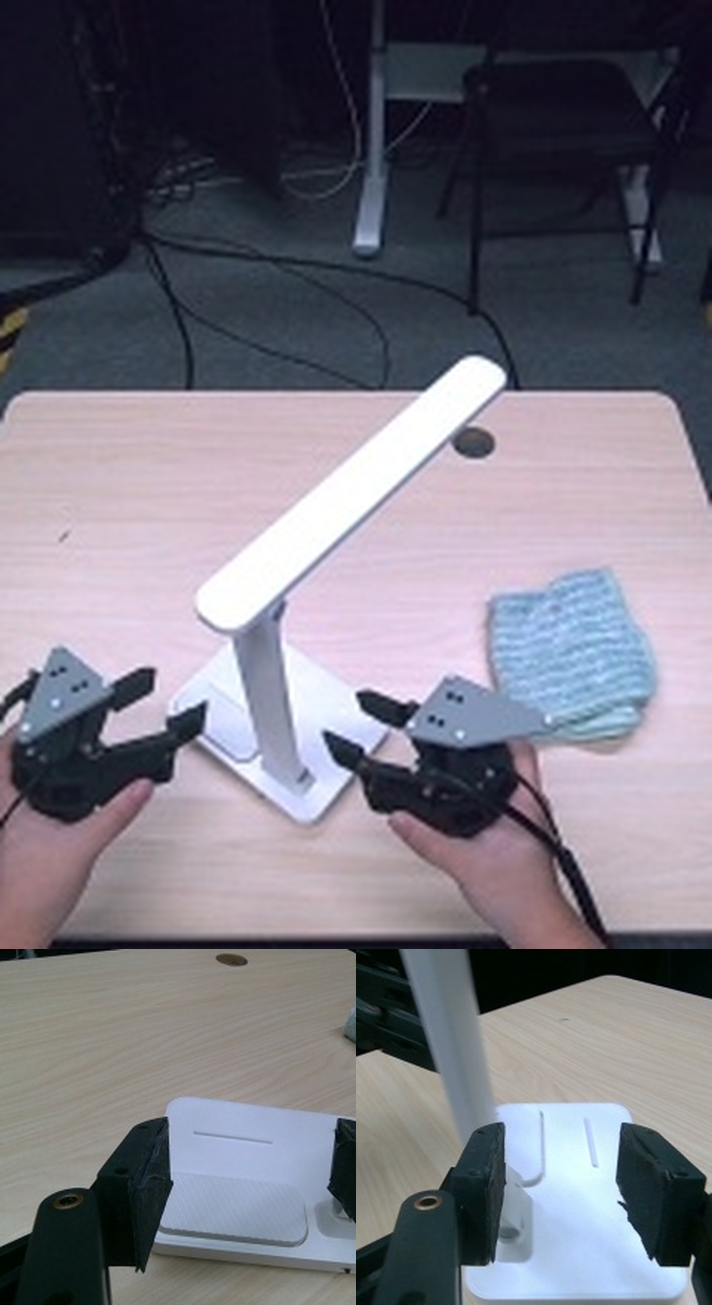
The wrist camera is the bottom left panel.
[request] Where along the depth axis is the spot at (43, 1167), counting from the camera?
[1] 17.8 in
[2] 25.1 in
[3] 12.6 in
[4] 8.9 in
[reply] [4] 8.9 in
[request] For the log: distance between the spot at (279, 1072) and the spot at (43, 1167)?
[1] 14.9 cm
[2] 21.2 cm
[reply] [2] 21.2 cm
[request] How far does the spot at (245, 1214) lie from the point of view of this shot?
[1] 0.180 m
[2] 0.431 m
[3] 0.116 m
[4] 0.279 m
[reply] [1] 0.180 m
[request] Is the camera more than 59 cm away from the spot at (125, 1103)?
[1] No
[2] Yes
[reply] [1] No
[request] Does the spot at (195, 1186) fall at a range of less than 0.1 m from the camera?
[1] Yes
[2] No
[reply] [2] No
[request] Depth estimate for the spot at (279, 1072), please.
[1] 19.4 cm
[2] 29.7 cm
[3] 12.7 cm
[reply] [2] 29.7 cm
